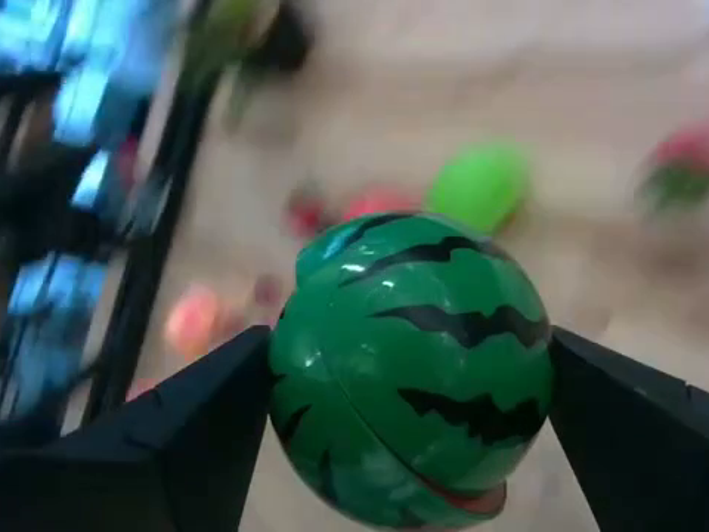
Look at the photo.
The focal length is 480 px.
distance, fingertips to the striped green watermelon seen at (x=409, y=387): 29 millimeters.
